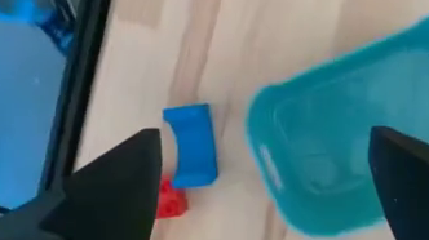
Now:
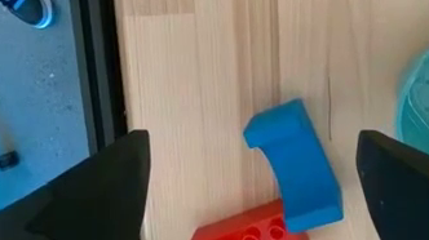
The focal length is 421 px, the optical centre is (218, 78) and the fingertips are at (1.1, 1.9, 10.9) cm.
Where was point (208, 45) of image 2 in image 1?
[159, 52]
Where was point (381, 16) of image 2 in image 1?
[273, 62]
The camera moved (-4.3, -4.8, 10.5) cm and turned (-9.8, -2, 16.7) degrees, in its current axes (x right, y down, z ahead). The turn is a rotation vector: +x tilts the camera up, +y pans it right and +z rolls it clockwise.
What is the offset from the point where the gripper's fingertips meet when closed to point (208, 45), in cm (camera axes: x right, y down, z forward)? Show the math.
In image 1: (159, 52)
Lens distortion: small
Corrected for the turn = (159, 52) rotated by (9.8, 2, -16.7) degrees = (157, -4)
Disparity in x = 157 - 208 = -51 px
Pixels from centre = 157 - 218 = -61 px
Depth = (focal length · move right - pixels from centre · move ahead) / disparity = (421 · (-4.3) - (-61) · 10.5) / (-51) = (-1810.3 - (-640.5)) / (-51) = -1169.8 / (-51) = 22.9 cm
Right of the camera = (x - centre x) · depth / focal length = (208 - 218) · 22.9 / 421 = -0.5 cm
Down from the camera = (y - centre y) · depth / focal length = (45 - 78) · 22.9 / 421 = -1.8 cm
Offset = (right, down, depth) - fingertips = (-0.5, -1.8, 22.9) - (1.1, 1.9, 10.9) = (-1.6, -3.7, 12.0) cm
Between the fingers? no
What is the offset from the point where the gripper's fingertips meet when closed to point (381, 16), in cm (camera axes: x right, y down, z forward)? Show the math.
In image 1: (273, 62)
Lens distortion: small
Corrected for the turn = (273, 62) rotated by (9.8, 2, -16.7) degrees = (272, -28)
Disparity in x = 272 - 381 = -109 px
Pixels from centre = 272 - 218 = 54 px
Depth = (focal length · move right - pixels from centre · move ahead) / disparity = (421 · (-4.3) - 54 · 10.5) / (-109) = (-1810.3 - 567) / (-109) = -2377.3 / (-109) = 21.8 cm
Right of the camera = (x - centre x) · depth / focal length = (381 - 218) · 21.8 / 421 = 8.4 cm
Down from the camera = (y - centre y) · depth / focal length = (16 - 78) · 21.8 / 421 = -3.2 cm
Offset = (right, down, depth) - fingertips = (8.4, -3.2, 21.8) - (1.1, 1.9, 10.9) = (7.3, -5.1, 10.9) cm
Between the fingers? no
